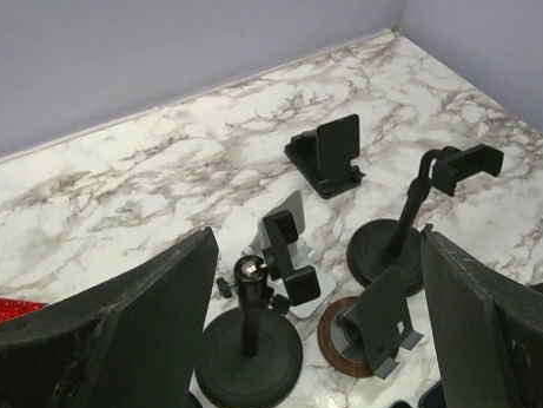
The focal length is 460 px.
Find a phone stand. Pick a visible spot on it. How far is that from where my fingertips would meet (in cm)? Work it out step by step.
Where the fingertips would meet: at (317, 243), depth ≈ 14.9 cm
Phone stand: at (346, 343), depth ≈ 50.4 cm
Ahead = object depth − fingertip depth = 50.4 − 14.9 = 35.5 cm
Right of the fingertips ≈ 1.6 cm
Down from the fingertips ≈ 15.5 cm
Total distance = √(ahead² + right² + down²) = √(35.5² + 1.6² + 15.5²) = 38.8 cm
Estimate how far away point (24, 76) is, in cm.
56.9
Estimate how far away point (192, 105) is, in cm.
73.9
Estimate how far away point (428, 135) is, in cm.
77.7
